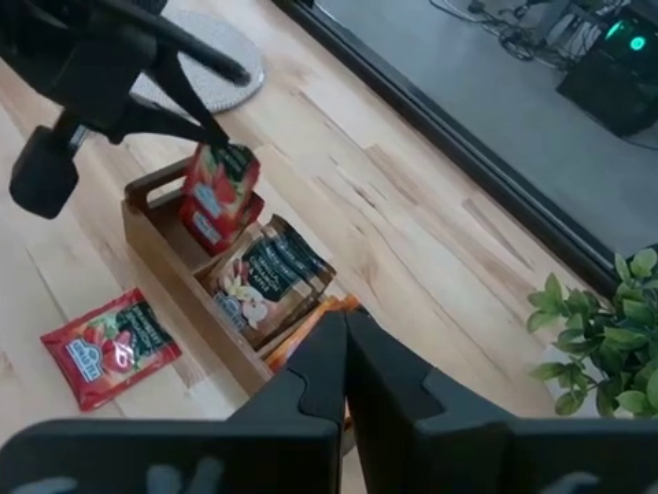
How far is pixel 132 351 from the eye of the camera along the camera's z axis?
31.3 centimetres

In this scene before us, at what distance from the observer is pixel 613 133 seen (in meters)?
2.504

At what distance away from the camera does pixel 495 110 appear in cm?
232.7

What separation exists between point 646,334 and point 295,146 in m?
0.353

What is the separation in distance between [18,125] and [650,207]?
257.0 cm

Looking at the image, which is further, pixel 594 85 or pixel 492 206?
pixel 594 85

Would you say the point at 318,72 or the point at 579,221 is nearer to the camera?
the point at 318,72

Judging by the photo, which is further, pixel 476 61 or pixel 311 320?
pixel 476 61

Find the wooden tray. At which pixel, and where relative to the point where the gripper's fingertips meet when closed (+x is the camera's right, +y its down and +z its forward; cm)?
(183, 240), offset (-12.9, -2.5, 26.6)

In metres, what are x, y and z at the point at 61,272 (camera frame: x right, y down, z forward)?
(-0.210, 0.020, 0.333)

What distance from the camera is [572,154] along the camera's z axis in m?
2.284

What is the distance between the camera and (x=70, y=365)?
295 millimetres

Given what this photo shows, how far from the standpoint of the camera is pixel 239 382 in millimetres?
324

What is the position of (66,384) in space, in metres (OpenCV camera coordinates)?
(-0.179, 0.094, 0.290)

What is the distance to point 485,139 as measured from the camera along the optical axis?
7.124ft

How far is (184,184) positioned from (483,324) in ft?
0.980

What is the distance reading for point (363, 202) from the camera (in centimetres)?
47.3

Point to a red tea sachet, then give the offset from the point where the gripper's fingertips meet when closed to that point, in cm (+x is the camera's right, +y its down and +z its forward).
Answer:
(221, 192), offset (-8.4, -6.0, 21.8)

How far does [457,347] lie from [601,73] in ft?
8.421
